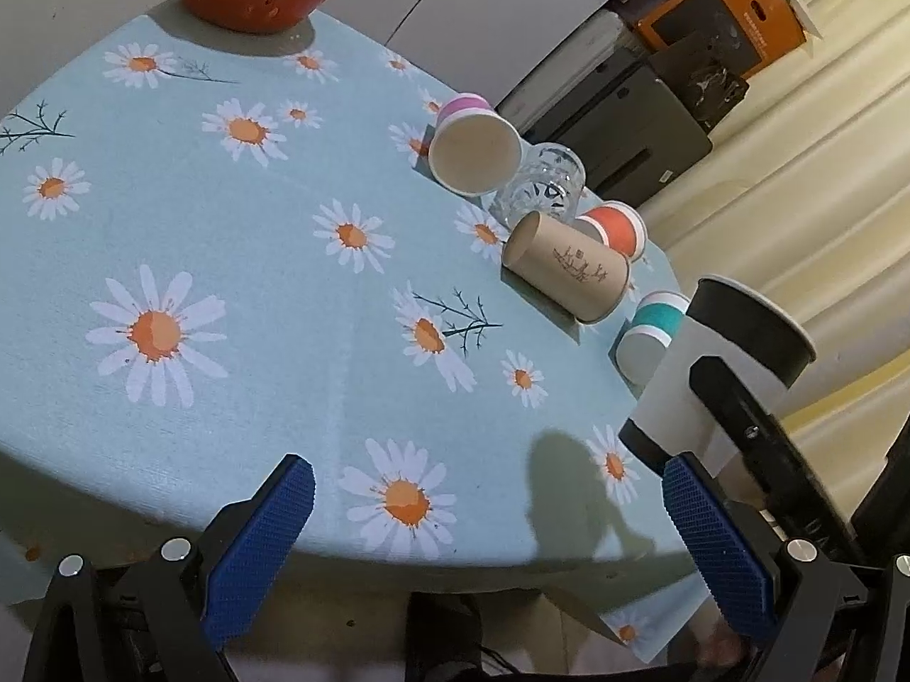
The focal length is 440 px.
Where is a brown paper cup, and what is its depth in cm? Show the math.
Location: (581, 274)
Edges: (509, 236), (621, 298)
Size in pixels = sqrt((621 - 509)^2 + (298 - 236)^2) = 128 px
Real size ≈ 10.1 cm
Depth = focal length * real size / size in pixels = 440 * 10.1 / 128 = 34.7 cm
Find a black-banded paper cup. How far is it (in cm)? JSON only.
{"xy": [735, 325], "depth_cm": 16.8}
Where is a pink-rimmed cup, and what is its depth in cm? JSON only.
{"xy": [475, 148], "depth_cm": 32.5}
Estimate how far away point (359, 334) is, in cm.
22.0
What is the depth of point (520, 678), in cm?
40.0
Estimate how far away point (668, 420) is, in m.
0.19
